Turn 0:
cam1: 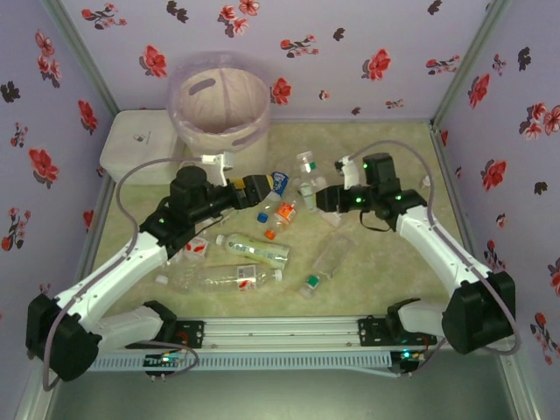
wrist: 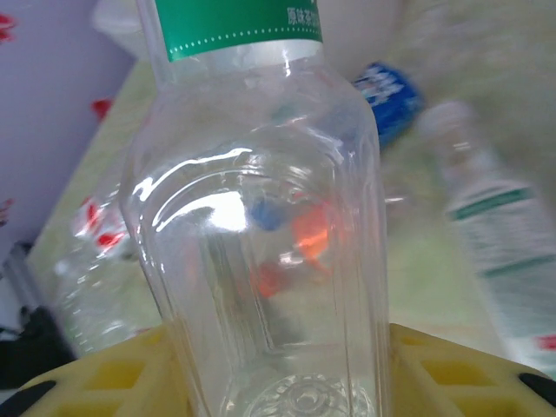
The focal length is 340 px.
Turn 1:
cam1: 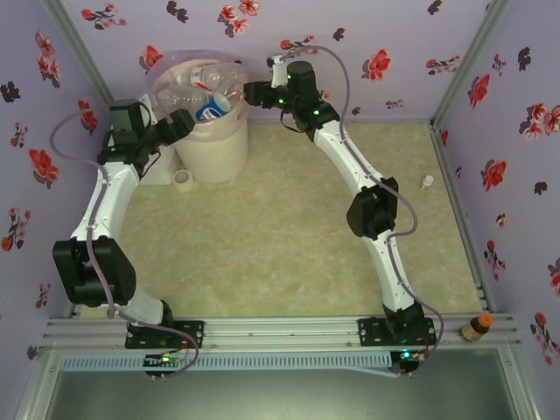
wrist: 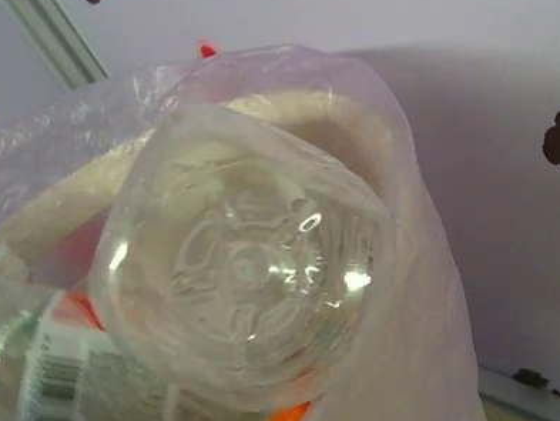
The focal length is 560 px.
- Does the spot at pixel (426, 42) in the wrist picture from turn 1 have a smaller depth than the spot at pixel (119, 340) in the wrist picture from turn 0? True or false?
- true
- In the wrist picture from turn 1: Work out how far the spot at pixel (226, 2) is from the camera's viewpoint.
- about 375 mm
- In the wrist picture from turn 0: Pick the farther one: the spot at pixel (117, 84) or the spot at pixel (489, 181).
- the spot at pixel (117, 84)
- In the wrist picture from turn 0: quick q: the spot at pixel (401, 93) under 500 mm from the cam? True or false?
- true
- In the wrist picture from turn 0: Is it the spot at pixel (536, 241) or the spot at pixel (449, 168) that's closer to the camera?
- the spot at pixel (536, 241)
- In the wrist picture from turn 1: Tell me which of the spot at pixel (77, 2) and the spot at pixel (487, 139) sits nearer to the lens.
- the spot at pixel (487, 139)
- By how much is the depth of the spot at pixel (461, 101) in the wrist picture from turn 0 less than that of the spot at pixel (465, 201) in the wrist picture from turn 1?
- 64 mm
